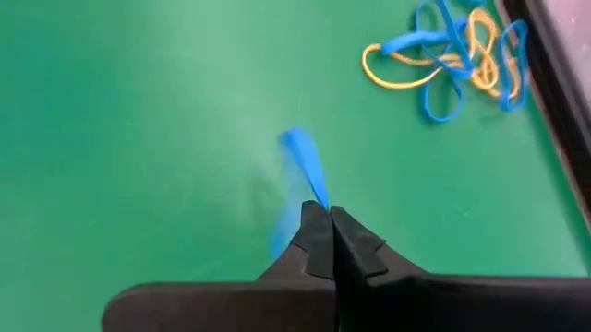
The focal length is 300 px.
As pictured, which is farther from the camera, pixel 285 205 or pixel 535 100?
pixel 535 100

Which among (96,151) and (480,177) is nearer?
(96,151)

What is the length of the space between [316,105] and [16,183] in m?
0.179

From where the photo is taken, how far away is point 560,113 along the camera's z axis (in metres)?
0.244

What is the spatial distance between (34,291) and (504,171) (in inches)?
12.29

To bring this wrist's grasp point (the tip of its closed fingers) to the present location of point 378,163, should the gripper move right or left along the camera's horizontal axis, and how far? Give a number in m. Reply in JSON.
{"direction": "right", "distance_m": 0.044}

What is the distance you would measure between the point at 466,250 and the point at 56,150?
0.880 ft

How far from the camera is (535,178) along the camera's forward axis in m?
0.236

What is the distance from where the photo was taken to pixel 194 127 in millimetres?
187

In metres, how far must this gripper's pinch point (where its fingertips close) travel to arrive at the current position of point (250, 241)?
0.087

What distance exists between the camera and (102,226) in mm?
166

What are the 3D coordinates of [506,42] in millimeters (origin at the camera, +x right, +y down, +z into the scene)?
(173, -104, 250)

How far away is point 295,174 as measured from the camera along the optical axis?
0.642ft

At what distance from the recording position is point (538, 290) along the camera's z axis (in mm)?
35

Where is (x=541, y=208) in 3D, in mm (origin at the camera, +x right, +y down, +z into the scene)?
(188, 33, 232)

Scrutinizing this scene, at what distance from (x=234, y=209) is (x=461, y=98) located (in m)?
0.186

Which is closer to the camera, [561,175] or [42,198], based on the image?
[42,198]

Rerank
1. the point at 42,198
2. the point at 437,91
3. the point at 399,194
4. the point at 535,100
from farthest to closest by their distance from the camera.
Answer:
1. the point at 535,100
2. the point at 437,91
3. the point at 399,194
4. the point at 42,198

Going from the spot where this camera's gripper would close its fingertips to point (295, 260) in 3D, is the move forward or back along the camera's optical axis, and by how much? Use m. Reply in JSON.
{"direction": "back", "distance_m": 0.043}

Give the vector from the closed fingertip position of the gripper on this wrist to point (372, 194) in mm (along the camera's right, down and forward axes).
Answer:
(39, 1, 95)

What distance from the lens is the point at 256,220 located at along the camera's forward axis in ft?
0.606

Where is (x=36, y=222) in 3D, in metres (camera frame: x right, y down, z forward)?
(-0.142, 0.031, 0.160)

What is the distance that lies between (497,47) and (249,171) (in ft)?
0.745

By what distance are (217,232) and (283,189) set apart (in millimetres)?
48

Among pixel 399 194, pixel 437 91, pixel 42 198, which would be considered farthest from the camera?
pixel 437 91

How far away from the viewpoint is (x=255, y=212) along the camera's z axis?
18.6 centimetres

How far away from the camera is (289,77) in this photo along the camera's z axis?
0.680 ft
